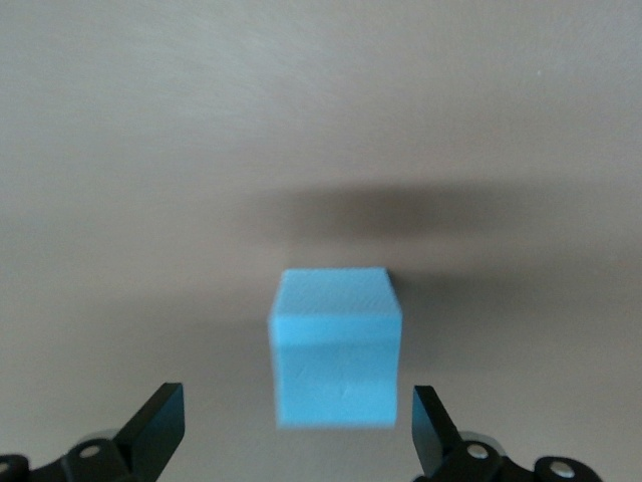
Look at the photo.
[request] Tell me the distance from the camera to the sky-blue block.
[reply] 15.8 cm
[request] Estimate the sky-blue block's real width, not how big it looks in the image.
[reply] 5.4 cm
[request] What is the longest dimension of the sky-blue block?
[reply] 8.0 cm
